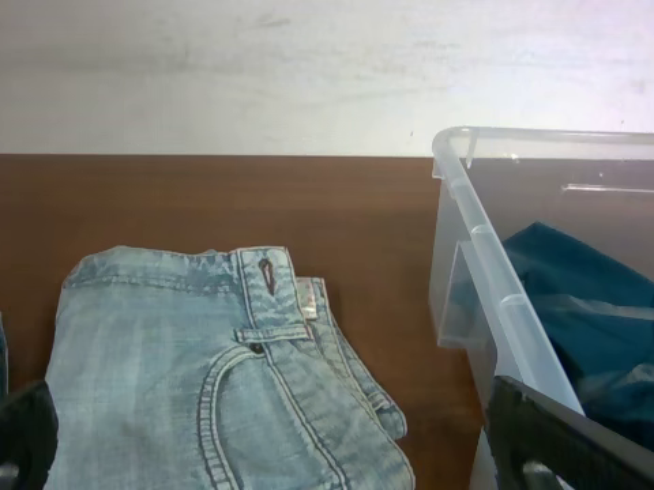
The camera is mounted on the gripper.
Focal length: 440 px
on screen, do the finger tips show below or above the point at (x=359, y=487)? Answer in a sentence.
In the picture, the finger tips are above the point at (x=359, y=487).
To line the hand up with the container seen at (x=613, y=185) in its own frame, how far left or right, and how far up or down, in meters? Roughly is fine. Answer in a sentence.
It's 0.25 meters to the right and 0.03 meters down.
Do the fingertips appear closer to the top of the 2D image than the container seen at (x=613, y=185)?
No.
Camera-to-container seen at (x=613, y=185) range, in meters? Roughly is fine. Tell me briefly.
Roughly 0.32 meters from the viewpoint.
